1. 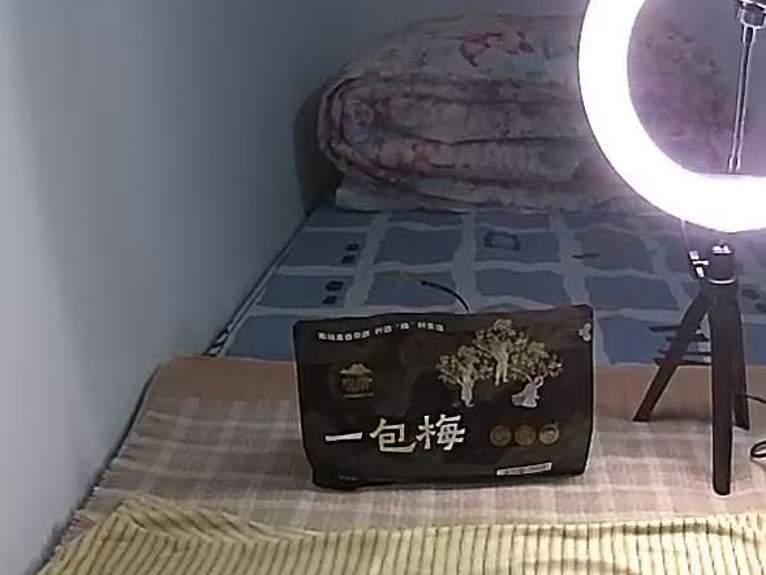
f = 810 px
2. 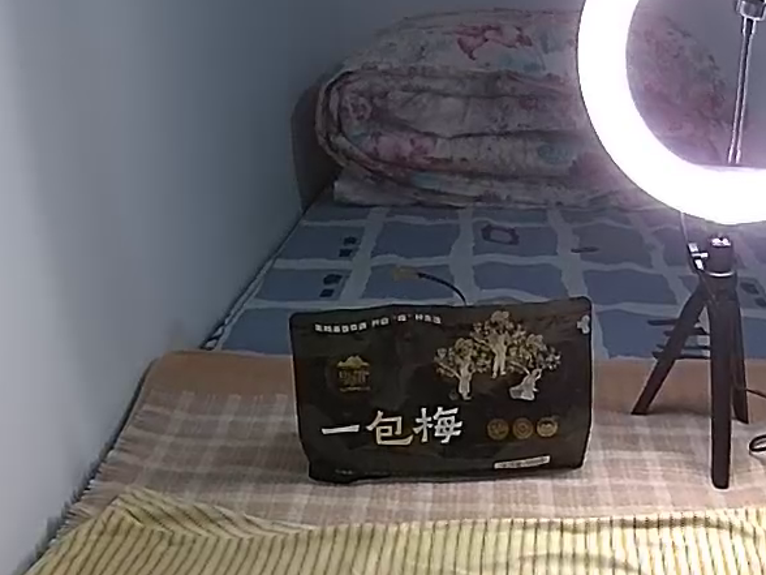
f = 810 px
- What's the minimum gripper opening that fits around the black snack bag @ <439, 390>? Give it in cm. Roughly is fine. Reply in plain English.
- The width across the black snack bag @ <439, 390> works out to 15 centimetres.
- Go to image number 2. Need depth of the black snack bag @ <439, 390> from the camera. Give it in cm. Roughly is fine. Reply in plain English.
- The camera sees the black snack bag @ <439, 390> at a depth of 64 centimetres.
